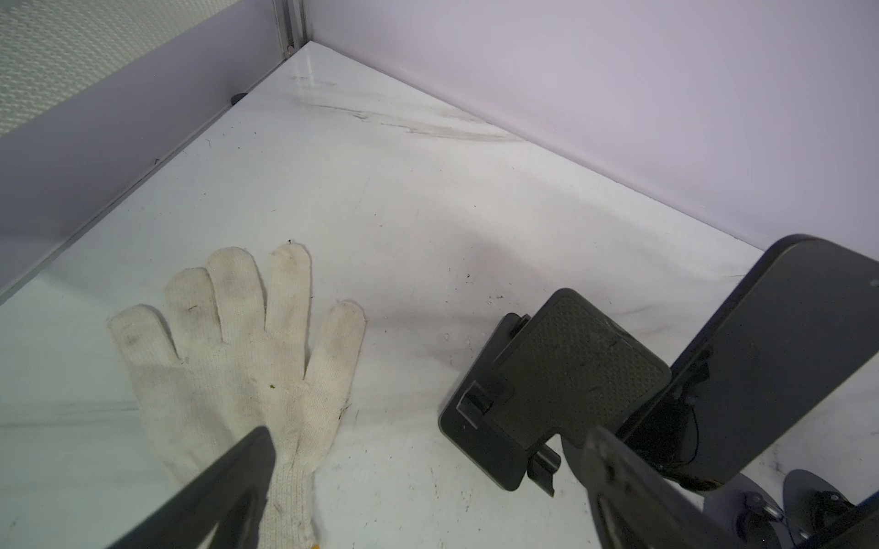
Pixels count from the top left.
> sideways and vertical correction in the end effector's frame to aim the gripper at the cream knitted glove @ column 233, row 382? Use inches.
Left: 5.4 in / down: 2.8 in
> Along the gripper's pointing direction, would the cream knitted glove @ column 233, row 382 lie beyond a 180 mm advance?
No
